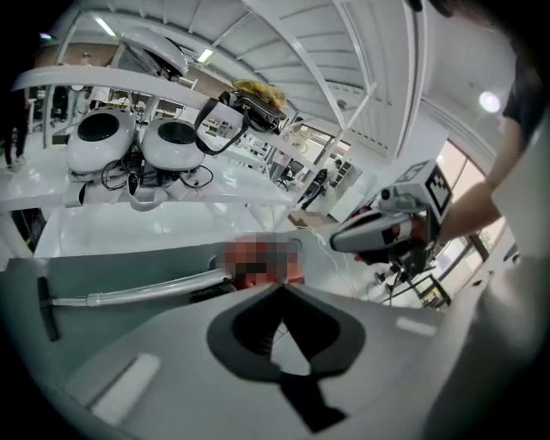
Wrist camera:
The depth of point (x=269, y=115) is 1.4 ft.
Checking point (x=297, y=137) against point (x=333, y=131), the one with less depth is point (x=297, y=137).
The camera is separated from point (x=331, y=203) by 11.3 ft.
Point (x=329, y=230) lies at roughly 7.5 ft from the camera.
